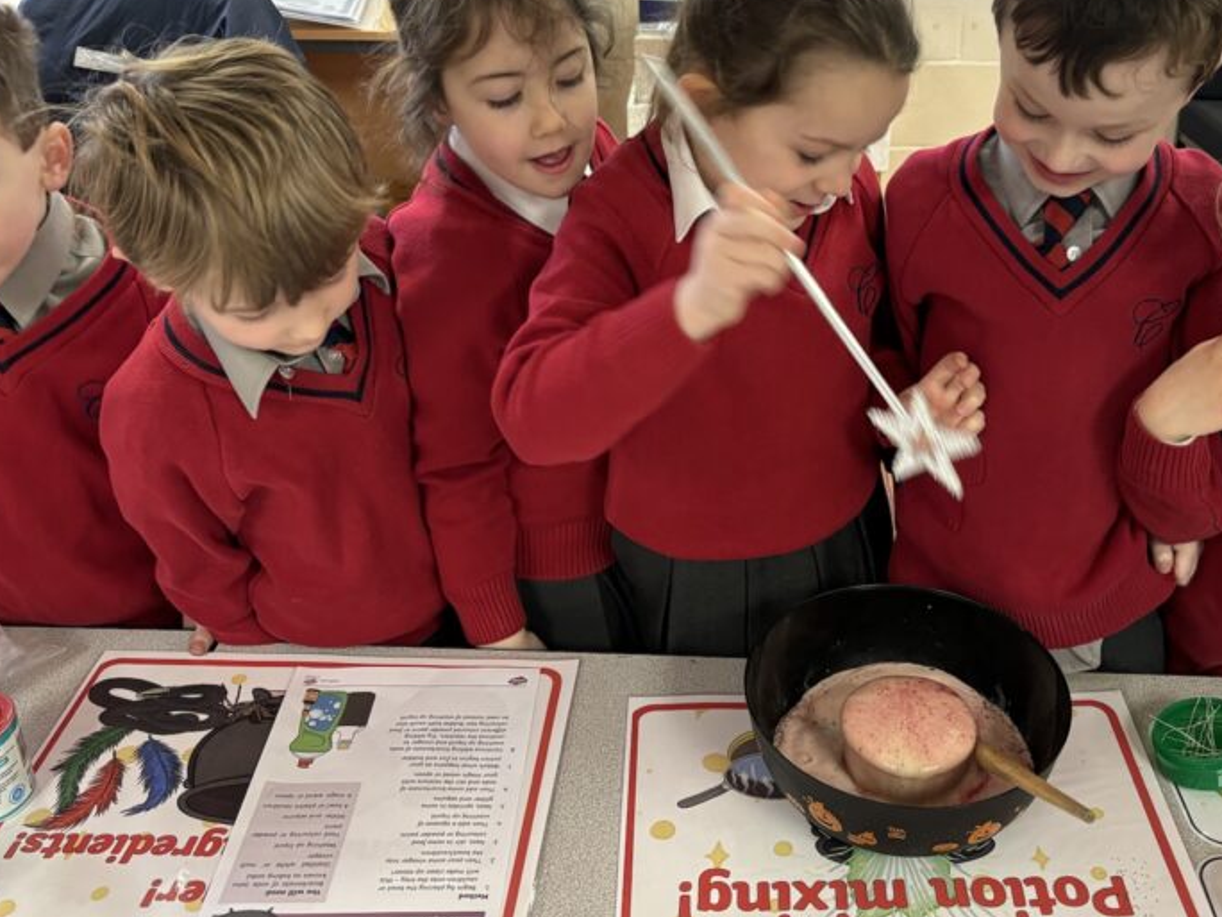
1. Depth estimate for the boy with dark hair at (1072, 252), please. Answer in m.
1.3m.
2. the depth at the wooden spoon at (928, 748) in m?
1.2m.
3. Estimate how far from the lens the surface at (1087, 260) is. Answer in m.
1.3m.
